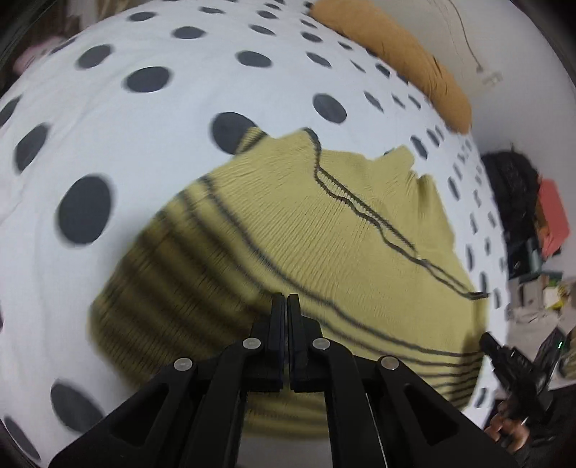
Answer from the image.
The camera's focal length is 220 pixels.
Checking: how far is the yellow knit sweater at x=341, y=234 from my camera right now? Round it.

22 cm

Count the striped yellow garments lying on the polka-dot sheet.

One

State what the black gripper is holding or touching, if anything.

It doesn't appear to be holding anything.

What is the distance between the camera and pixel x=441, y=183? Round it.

42 cm

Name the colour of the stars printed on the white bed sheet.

They're dark grey dots, not stars.

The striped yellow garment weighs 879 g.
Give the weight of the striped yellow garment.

The striped yellow garment weighs 879 g.

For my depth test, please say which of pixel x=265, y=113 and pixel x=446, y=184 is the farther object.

Pixel x=446, y=184

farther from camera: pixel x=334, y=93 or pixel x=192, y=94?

Pixel x=334, y=93

